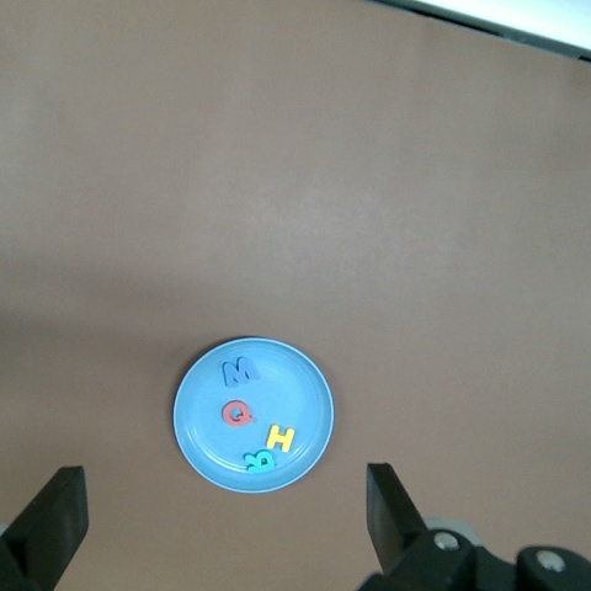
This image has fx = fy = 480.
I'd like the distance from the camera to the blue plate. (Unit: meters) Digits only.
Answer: 0.598
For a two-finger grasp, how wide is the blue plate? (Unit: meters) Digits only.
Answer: 0.199
